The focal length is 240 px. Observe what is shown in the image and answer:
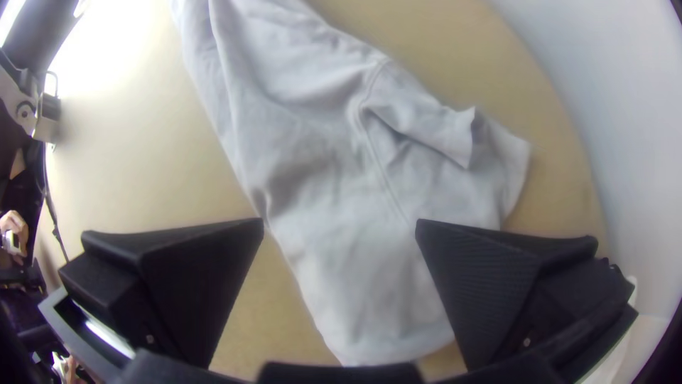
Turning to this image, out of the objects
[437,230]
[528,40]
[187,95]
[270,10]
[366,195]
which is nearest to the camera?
[437,230]

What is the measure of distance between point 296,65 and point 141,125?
0.196 metres

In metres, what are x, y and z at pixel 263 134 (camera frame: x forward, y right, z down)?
(0.150, -0.050, -0.019)

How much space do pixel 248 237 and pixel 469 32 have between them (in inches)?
11.57

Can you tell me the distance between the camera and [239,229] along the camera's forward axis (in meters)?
0.084

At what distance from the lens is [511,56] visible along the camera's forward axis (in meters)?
0.226

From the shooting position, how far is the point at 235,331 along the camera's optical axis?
184 millimetres

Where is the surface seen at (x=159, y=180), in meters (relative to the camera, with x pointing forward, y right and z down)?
(0.197, -0.185, 0.017)

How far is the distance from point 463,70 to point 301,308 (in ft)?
0.925

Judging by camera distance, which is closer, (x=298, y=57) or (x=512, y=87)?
(x=298, y=57)

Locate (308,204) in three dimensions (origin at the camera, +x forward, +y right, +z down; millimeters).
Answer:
(149, -20, 26)

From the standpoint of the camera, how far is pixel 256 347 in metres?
0.183

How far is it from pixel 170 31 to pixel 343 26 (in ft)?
0.713

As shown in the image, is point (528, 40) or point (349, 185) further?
point (528, 40)

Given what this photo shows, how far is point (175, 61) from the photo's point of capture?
0.210 m

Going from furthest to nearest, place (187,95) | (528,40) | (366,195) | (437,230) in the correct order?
(528,40) > (187,95) > (366,195) > (437,230)

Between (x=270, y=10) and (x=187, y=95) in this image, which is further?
(x=187, y=95)

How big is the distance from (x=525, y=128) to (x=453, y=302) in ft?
0.784

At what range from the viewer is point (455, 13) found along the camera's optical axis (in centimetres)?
22.8

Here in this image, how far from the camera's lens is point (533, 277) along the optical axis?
0.123 feet

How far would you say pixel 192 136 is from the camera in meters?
0.203

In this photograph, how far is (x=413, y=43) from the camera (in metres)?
0.220

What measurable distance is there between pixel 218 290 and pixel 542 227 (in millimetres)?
311
